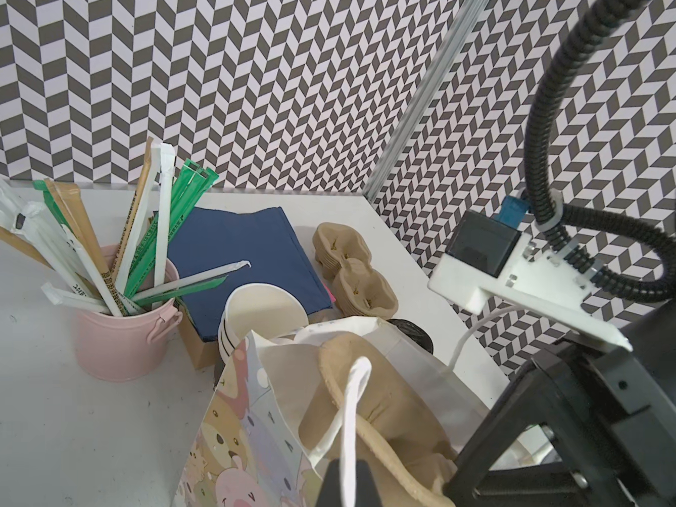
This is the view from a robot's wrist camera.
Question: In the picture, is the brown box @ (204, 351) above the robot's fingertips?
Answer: Yes.

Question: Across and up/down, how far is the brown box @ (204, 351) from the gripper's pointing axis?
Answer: Go 158 mm to the left and 182 mm down.

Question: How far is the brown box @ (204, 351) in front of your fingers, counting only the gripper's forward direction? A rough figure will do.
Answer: I'd say 278 mm.

